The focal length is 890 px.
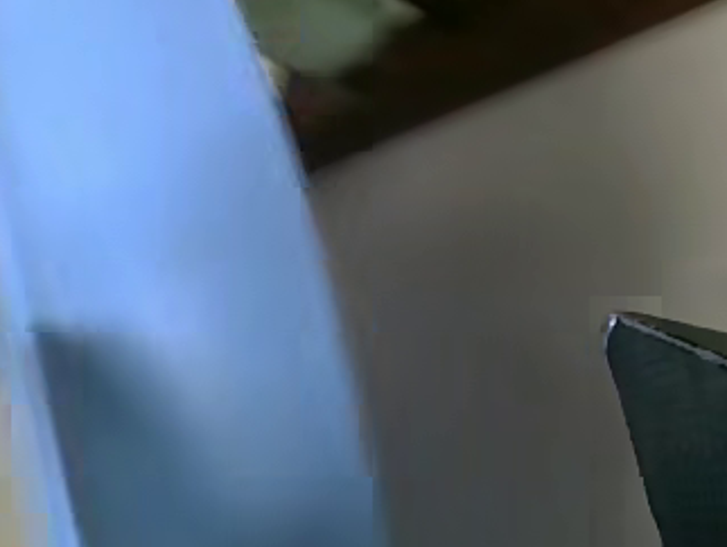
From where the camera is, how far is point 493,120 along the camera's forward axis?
0.238 meters

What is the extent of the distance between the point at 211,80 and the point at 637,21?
14.2 centimetres

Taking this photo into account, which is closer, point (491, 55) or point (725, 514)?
point (725, 514)

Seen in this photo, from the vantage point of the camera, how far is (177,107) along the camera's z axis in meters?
0.099

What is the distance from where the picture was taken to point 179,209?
9.6cm

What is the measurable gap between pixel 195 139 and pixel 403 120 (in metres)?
0.168

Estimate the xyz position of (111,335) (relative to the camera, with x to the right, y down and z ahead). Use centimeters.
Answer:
(-2.8, 0.7, 9.5)

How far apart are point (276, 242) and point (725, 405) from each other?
0.146 ft

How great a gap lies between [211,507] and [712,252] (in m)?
0.119

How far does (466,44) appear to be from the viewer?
24.2 cm

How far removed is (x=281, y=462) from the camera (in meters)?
0.086

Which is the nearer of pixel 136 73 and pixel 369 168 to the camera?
pixel 136 73

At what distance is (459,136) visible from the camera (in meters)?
0.245

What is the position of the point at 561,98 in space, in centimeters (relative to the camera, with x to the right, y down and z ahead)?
(4.6, -4.2, 22.4)

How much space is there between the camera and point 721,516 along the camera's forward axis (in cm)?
8.7

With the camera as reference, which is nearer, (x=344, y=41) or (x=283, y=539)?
(x=283, y=539)

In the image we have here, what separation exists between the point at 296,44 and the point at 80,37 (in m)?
0.150

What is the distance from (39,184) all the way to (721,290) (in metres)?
0.120

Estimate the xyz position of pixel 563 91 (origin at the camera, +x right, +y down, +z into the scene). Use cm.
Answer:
(4.6, -4.3, 22.4)

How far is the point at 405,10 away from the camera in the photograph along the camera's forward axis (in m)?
0.257

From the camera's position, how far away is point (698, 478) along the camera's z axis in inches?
3.59
